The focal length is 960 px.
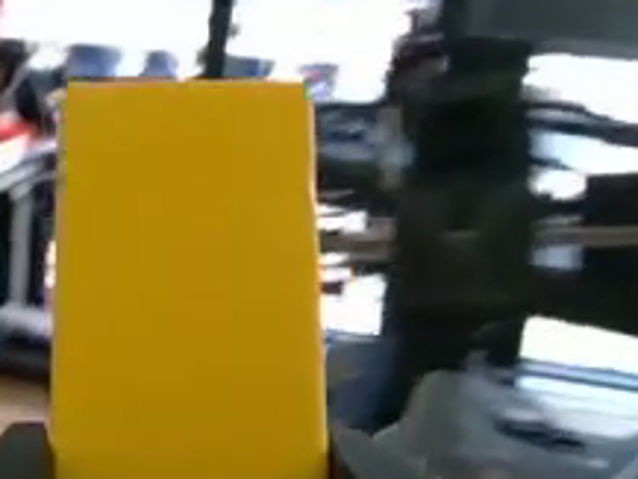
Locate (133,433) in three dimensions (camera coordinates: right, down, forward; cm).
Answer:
(-1.9, 2.0, 9.6)

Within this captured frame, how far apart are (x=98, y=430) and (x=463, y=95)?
0.464 meters

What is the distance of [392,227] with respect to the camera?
1.824 feet

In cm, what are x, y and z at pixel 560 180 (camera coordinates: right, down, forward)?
(11.9, -2.9, 53.3)

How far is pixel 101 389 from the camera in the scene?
0.096 metres

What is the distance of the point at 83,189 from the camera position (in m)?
0.102

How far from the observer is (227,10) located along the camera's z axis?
119.1 centimetres

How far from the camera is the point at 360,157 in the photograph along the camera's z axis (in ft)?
3.848

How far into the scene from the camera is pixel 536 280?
53.8 centimetres

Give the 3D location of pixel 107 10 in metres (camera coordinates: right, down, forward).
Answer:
(-0.788, -0.851, 3.501)

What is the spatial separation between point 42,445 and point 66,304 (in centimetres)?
1.5

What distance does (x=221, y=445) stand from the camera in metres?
0.097

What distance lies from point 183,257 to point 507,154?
458mm

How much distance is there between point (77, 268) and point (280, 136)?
2.7cm

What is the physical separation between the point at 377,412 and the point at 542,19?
0.636 metres

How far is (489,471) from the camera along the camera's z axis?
648mm

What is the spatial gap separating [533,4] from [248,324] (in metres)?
1.086

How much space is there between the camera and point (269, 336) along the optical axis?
102 millimetres
